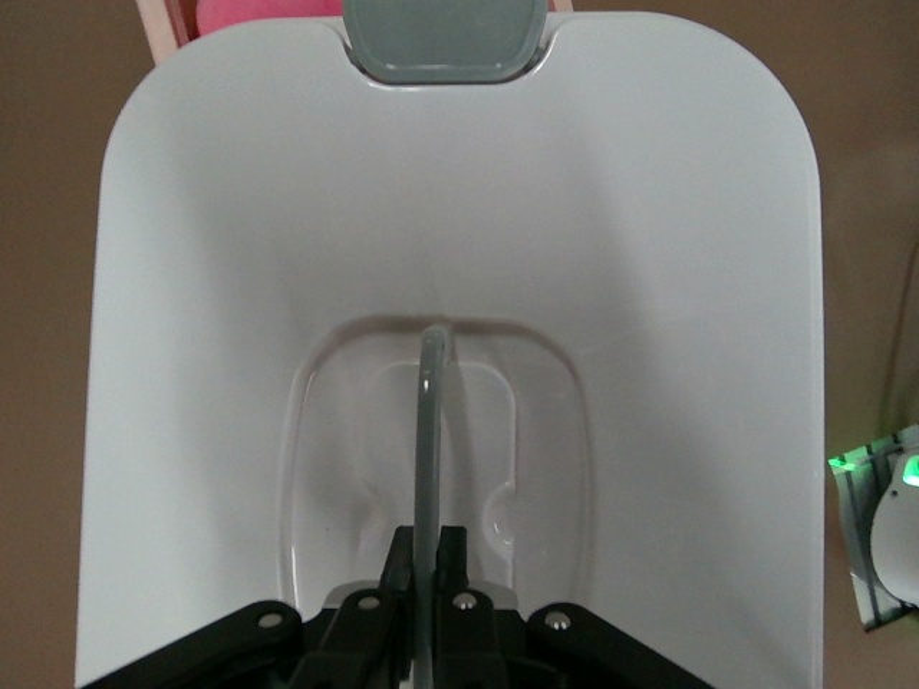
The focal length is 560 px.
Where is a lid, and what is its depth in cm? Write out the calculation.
Position in the image: (646, 287)
Edges: (93, 346), (824, 351)
Span in the image = sqrt((824 - 93)^2 + (351 - 346)^2) = 731 px
Physical span: about 22.0 cm
Depth = focal length * physical span / span in the image = 560 * 22.0 / 731 = 16.9 cm
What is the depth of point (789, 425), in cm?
16.6
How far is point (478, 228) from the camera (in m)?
0.176
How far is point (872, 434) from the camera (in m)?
0.592
